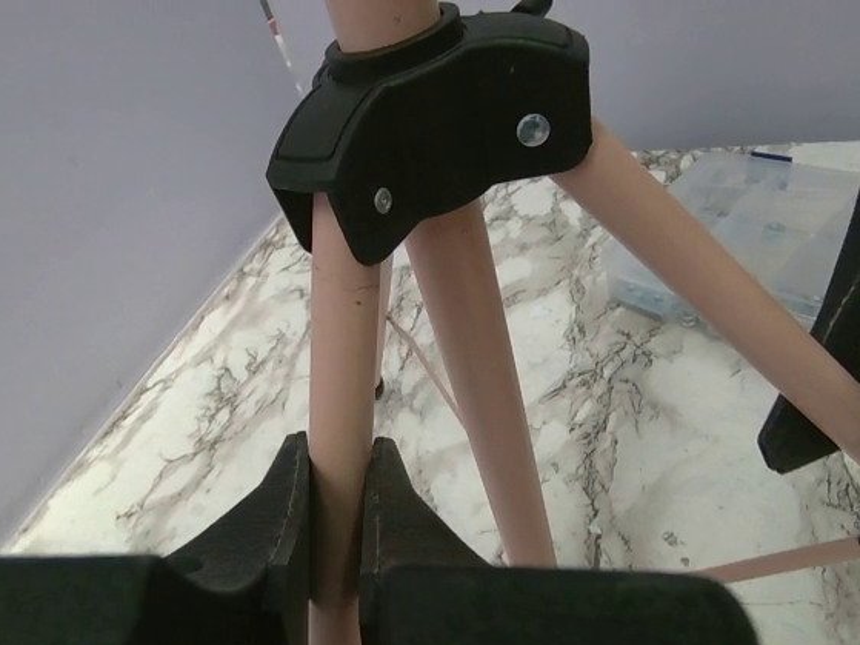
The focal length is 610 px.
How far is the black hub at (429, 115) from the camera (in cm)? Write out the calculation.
True size: about 6.2 cm
Edge pixels: (274, 193), (584, 39)
Size in pixels = sqrt((584 - 274)^2 + (193 - 39)^2) = 346 px
Depth = focal length * true size / size in pixels = 610 * 6.2 / 346 = 10.9 cm
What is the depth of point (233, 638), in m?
0.048
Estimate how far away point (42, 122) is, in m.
0.454
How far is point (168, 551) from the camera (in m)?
0.398
